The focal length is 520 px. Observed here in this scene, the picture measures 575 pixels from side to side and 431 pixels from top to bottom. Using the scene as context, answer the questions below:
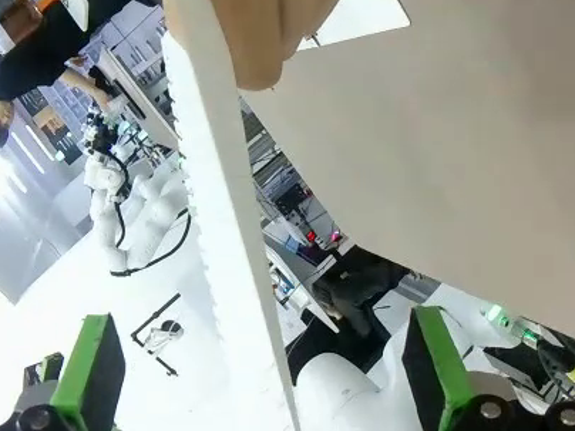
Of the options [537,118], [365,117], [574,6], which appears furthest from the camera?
[365,117]

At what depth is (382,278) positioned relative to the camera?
2941 millimetres

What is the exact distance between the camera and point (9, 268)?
431.9cm

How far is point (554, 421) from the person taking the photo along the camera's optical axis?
3.44 inches

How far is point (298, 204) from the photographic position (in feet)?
8.76

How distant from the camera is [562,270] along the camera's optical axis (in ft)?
1.31

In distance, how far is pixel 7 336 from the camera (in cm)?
328.8

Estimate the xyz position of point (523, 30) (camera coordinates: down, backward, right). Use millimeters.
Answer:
(-104, -258, 132)

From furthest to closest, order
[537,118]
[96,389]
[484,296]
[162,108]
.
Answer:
[162,108] → [484,296] → [537,118] → [96,389]

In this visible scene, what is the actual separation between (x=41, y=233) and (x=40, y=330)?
2.06 metres

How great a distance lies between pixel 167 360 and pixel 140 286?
443 millimetres

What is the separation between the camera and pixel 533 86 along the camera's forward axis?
284 millimetres

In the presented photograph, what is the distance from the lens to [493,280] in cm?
53.3

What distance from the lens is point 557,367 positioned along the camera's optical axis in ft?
2.33

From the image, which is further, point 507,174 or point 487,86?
point 507,174

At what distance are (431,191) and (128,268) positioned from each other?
2018 mm

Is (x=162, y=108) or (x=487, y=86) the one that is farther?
(x=162, y=108)

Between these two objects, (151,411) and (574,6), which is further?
(151,411)

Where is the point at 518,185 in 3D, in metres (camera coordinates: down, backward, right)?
(-0.022, -0.372, 0.178)

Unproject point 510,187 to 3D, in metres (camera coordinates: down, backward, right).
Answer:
(-0.022, -0.383, 0.175)

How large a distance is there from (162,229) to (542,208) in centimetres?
215.2

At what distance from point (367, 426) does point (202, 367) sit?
84.10 inches

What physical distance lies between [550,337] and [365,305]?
211.3cm
